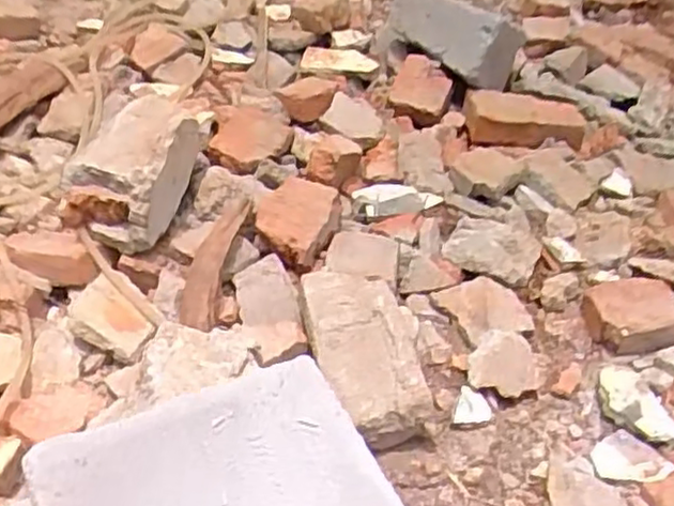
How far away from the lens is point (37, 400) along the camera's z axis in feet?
2.482

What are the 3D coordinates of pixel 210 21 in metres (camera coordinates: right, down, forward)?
(-0.192, -0.350, 1.159)

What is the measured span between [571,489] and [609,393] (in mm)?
109

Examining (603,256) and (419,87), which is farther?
(419,87)

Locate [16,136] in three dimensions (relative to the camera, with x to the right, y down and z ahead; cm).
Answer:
(-43.2, -15.7, 103.1)

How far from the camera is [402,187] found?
0.964 m

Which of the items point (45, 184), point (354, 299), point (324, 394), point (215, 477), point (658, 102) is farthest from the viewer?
point (658, 102)

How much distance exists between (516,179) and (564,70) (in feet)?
0.895

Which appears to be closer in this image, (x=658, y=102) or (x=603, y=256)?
(x=603, y=256)

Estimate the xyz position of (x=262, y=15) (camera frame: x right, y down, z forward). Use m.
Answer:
(-0.117, -0.375, 1.207)

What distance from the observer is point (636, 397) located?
751 millimetres

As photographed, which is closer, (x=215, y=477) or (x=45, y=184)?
(x=215, y=477)

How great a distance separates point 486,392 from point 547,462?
8.6 cm

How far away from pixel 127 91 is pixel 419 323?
0.561 m

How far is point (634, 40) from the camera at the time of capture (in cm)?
116.9

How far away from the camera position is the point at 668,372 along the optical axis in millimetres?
775

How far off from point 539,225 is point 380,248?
193 millimetres

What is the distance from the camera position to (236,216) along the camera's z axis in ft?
2.815

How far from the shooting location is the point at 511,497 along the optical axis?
686mm

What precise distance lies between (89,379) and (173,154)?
0.863 feet

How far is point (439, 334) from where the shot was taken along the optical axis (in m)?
0.812

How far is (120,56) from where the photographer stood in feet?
3.730

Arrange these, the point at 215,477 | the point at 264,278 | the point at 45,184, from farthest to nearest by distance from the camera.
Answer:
the point at 45,184
the point at 264,278
the point at 215,477
